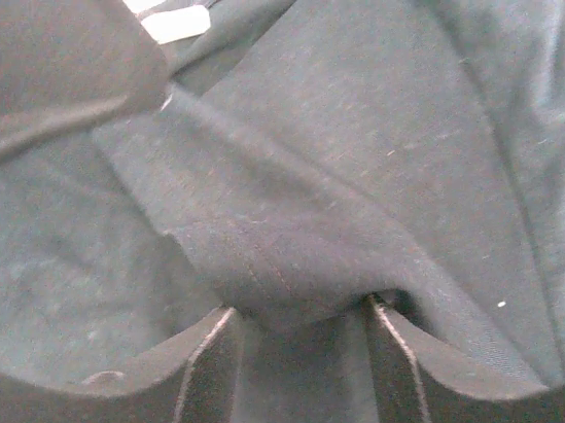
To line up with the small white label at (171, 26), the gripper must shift left.
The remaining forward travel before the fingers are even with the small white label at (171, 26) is 4 in.
